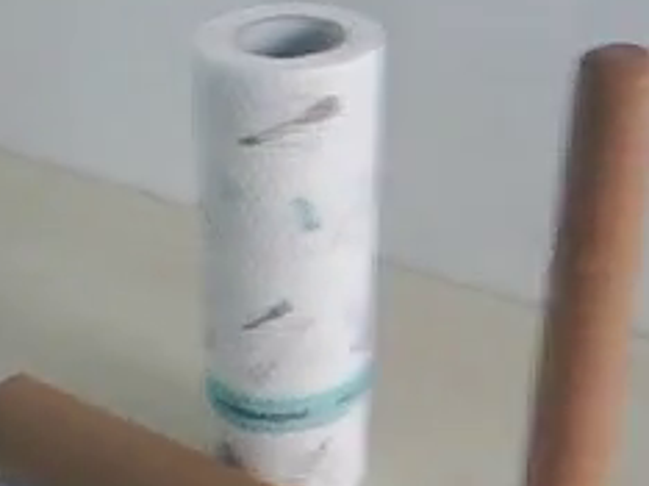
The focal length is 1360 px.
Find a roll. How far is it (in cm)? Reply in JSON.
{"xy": [287, 90], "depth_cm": 55.2}
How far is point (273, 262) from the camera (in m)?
0.60
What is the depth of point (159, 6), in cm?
92.1
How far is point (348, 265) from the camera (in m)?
0.62
